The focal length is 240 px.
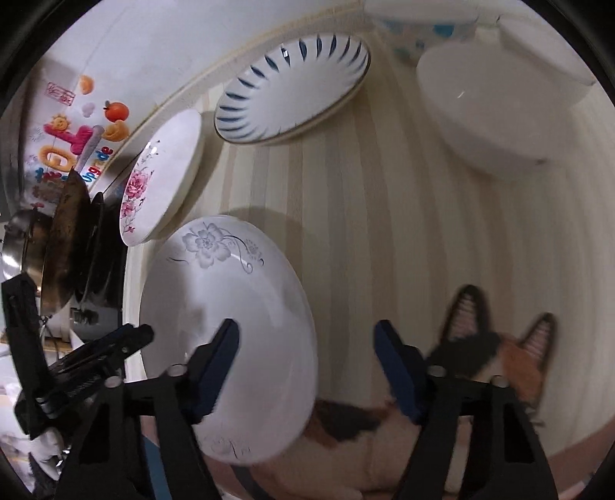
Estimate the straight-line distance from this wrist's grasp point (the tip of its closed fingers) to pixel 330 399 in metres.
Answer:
0.060

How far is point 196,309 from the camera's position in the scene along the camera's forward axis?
0.206m

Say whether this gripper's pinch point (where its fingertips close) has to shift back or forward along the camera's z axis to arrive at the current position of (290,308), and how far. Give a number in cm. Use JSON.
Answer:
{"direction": "forward", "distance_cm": 3.2}

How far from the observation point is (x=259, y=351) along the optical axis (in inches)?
6.68

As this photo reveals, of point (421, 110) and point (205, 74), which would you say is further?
point (205, 74)

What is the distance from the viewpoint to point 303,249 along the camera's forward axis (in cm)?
16.9

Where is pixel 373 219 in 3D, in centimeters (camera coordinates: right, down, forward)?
(4.5, -2.9, 15.1)

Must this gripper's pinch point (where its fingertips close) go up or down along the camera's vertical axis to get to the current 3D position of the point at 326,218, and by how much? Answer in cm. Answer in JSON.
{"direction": "up", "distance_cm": 6.7}

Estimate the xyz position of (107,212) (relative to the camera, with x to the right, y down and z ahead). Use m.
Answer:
(-0.393, -0.097, 0.338)

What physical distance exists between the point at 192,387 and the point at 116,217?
0.443 metres

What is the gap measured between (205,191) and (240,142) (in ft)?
0.243

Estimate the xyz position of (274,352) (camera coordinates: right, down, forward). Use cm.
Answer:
(-2.3, 6.6, 16.4)

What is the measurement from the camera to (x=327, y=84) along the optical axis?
0.189 meters

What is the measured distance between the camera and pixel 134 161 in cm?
38.7

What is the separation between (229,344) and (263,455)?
114mm

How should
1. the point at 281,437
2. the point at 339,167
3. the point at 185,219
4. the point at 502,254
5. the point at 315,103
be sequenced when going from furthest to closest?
1. the point at 185,219
2. the point at 315,103
3. the point at 339,167
4. the point at 281,437
5. the point at 502,254

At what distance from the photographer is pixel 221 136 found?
19.6 centimetres

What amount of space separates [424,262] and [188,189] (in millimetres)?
238

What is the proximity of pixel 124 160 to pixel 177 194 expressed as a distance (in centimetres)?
36.6

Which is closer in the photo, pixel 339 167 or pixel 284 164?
pixel 339 167

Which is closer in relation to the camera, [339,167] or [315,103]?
[339,167]

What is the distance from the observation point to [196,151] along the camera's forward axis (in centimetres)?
21.7

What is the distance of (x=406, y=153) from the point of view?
0.482ft

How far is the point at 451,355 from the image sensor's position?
11.6cm

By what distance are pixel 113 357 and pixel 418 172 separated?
0.271 metres

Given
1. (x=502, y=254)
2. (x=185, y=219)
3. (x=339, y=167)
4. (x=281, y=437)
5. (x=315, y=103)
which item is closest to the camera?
(x=502, y=254)

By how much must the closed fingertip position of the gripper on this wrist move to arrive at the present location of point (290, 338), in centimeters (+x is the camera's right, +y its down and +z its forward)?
(-1.2, 1.7, 3.0)
